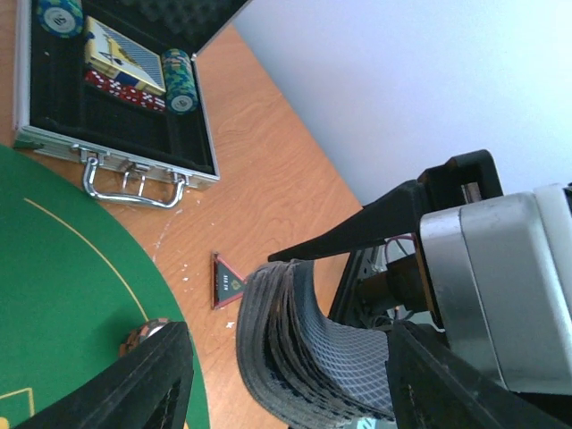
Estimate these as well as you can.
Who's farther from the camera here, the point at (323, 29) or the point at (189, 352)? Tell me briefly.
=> I think the point at (323, 29).
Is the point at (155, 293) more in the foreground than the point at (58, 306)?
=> No
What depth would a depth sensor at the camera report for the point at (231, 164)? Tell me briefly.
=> Approximately 20.3 in.
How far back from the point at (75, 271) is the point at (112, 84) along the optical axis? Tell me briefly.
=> It's 3.7 in deeper.
